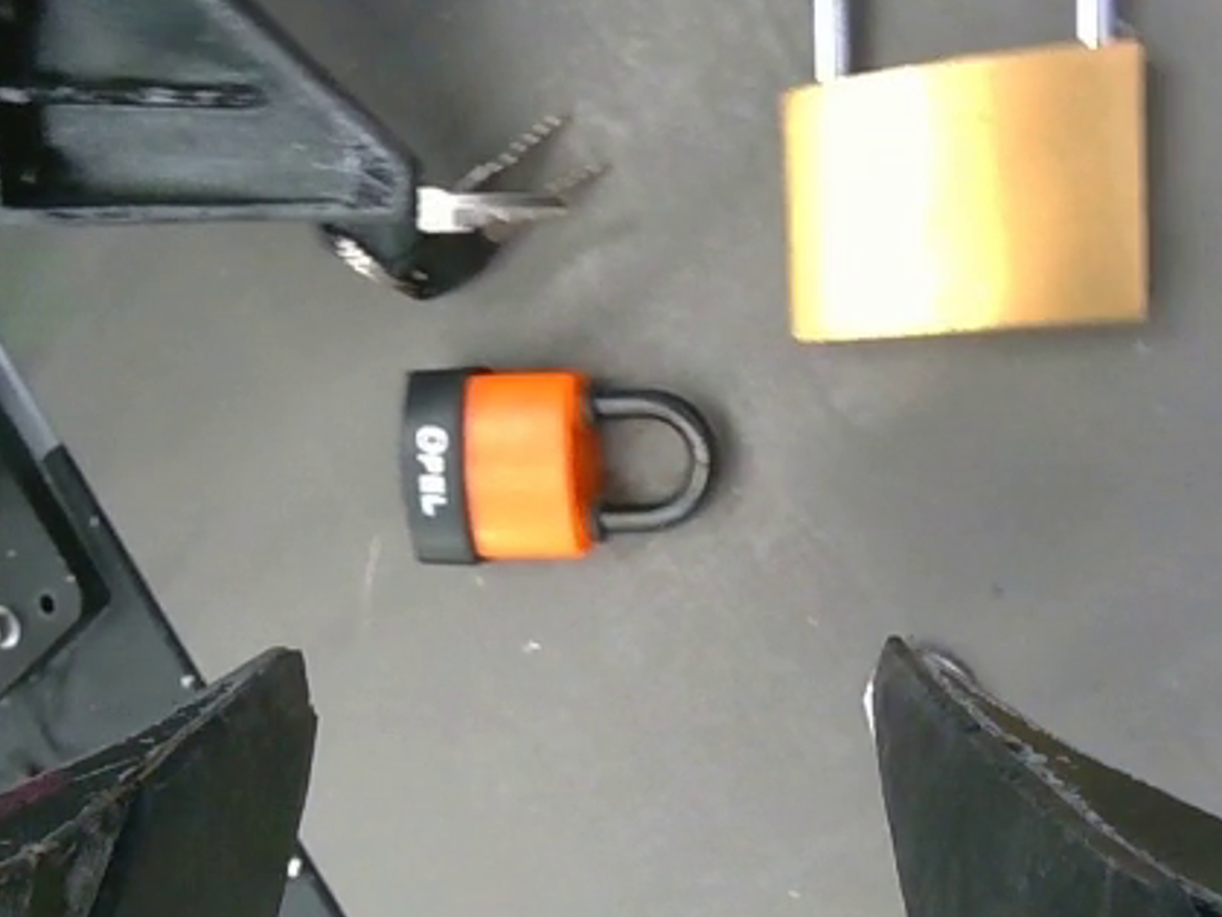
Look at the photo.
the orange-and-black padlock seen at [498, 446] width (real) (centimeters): 4.2
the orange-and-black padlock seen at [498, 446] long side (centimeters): 7.1
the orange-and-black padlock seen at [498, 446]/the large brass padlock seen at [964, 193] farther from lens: orange-and-black padlock
